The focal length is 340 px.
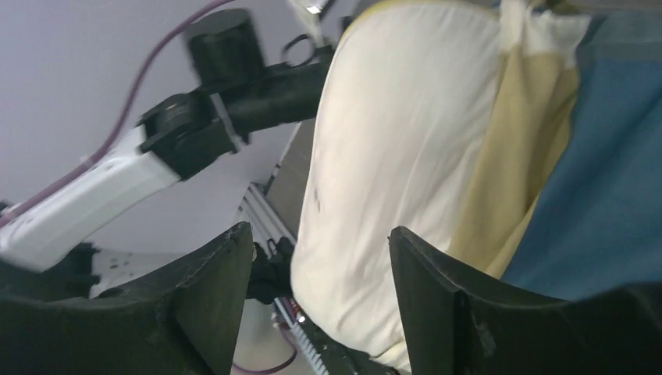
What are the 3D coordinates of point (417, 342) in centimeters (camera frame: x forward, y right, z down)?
(10.6, 2.8, 4.8)

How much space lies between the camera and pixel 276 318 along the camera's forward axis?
668mm

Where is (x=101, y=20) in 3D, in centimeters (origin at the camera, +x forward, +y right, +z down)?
(54.7, -36.9, -28.0)

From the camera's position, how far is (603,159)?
258 millimetres

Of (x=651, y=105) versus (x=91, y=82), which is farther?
(x=91, y=82)

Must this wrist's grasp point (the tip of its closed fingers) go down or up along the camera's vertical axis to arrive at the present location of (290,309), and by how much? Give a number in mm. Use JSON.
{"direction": "down", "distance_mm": 206}

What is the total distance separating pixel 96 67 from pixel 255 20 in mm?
297

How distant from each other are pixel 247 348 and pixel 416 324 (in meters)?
0.713

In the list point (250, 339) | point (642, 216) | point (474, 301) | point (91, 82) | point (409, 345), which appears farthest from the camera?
point (250, 339)

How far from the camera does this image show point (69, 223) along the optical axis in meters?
0.339

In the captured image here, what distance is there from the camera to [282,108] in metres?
0.349

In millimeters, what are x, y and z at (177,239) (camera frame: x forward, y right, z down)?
(826, -367, 117)

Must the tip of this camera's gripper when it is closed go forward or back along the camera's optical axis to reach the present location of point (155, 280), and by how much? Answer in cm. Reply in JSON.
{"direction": "back", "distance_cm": 6.5}

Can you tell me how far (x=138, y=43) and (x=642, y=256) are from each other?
0.725 metres

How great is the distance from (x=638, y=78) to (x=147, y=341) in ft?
1.140

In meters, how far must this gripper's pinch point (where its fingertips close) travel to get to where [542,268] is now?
0.225

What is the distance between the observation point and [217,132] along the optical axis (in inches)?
13.39

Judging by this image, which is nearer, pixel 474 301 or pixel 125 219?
pixel 474 301

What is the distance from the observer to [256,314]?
722 mm

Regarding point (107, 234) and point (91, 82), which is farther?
point (107, 234)

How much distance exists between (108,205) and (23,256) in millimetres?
95

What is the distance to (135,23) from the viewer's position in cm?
57.1

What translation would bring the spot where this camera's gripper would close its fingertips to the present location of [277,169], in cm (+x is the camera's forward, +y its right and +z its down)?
(64.7, -11.3, -6.9)

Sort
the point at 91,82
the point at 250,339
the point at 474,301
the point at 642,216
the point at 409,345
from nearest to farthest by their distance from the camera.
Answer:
the point at 474,301 < the point at 409,345 < the point at 642,216 < the point at 91,82 < the point at 250,339

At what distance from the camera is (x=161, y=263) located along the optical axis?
486 millimetres

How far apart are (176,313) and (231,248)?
0.139 feet

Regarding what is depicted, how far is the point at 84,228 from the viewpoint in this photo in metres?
0.350
